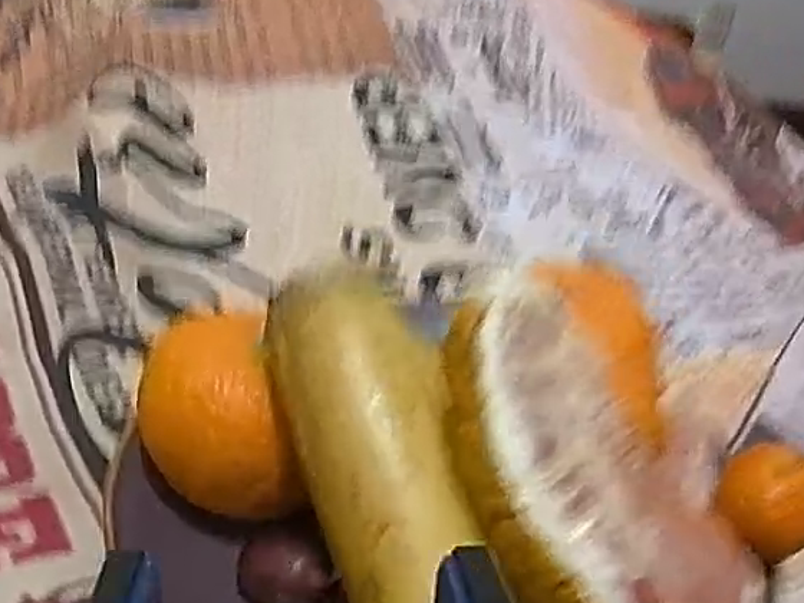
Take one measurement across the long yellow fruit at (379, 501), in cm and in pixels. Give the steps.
Physical span: about 3.3 cm
Opposite edges: (316, 516), (460, 483)
Span in pixels = sqrt((460 - 316)^2 + (516 - 483)^2) = 148 px
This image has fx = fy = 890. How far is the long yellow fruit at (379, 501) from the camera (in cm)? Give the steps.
Depth = focal length * physical span / span in pixels = 890 * 3.3 / 148 = 19.8 cm
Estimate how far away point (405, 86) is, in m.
0.460
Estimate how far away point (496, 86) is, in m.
0.506
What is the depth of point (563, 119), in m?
0.494
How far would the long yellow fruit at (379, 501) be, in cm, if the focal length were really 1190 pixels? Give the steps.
Depth = focal length * physical span / span in pixels = 1190 * 3.3 / 148 = 26.5 cm
